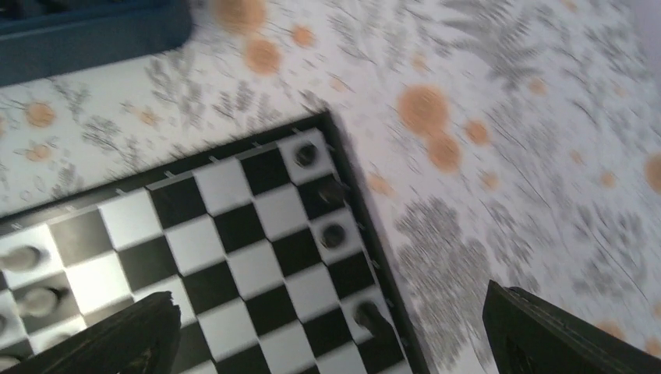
Euclidean distance to the board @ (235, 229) from fingertips:
160 millimetres
end effector centering move for the dark blue tray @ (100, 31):
left: 149 millimetres, up: 72 millimetres
TCP to the black pawn @ (334, 234) along tool axis:
141 millimetres
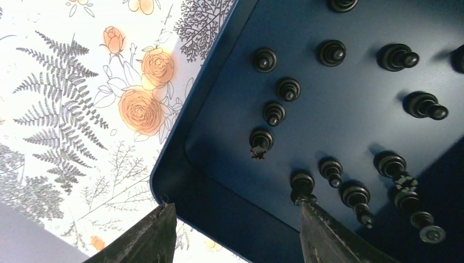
Euclidean distance to the dark blue tray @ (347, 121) from fingertips:
108 millimetres
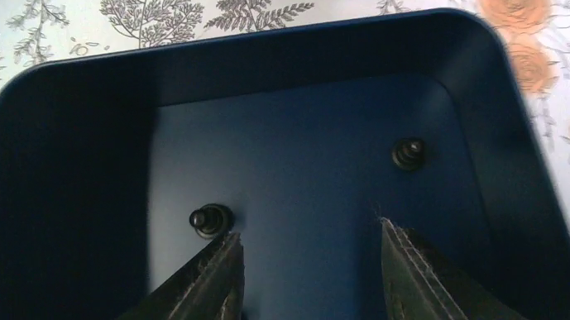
Euclidean distance to the dark blue tray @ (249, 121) from fingertips:
95 millimetres
